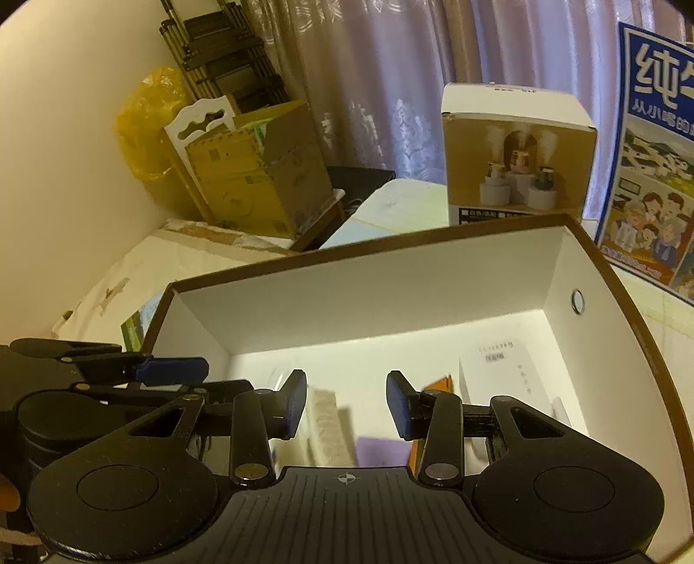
**Estimate the camera's range to the spot at (559, 86).**
Depth: 29.3 inches.

**Please determine how far apart the spot at (463, 222) and the spot at (231, 348) are.**
Estimated: 10.4 inches.

**Say the depth of the spot at (231, 348).**
Estimated at 12.8 inches.

**what depth is the spot at (270, 407) at**
The spot at (270, 407) sits about 3.8 inches away.

